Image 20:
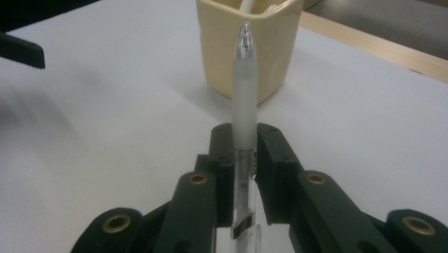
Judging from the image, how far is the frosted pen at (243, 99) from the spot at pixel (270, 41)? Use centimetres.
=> 14.0
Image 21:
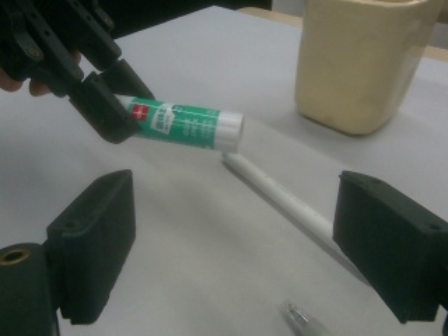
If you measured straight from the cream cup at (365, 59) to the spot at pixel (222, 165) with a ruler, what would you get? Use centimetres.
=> 13.6
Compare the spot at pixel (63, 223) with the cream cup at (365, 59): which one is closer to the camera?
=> spot at pixel (63, 223)
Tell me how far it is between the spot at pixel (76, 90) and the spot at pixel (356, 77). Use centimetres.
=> 20.3
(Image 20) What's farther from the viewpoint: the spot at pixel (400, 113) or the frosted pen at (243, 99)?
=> spot at pixel (400, 113)
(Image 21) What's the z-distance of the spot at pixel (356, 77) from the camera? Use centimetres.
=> 24.3
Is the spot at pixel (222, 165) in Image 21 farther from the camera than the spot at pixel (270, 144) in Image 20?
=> yes
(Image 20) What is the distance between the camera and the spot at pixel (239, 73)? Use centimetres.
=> 8.6
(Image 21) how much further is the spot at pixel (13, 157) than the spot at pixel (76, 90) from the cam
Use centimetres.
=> 11.3
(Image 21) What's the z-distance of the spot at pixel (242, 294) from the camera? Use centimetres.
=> 17.9
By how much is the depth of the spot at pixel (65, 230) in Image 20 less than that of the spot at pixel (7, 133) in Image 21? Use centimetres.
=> 11.7
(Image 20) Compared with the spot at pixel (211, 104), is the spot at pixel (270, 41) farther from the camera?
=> no
